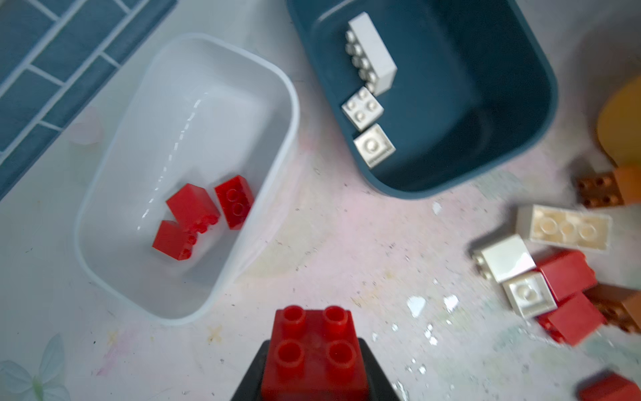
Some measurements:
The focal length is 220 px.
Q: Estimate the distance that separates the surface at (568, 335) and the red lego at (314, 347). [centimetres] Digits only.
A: 28.2
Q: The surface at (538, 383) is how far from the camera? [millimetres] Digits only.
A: 225
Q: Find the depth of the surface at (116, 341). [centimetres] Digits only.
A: 28.0
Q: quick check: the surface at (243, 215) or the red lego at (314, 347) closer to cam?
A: red lego at (314, 347)
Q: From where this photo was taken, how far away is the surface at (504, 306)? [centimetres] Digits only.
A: 23.2
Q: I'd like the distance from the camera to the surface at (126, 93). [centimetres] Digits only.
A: 29.8
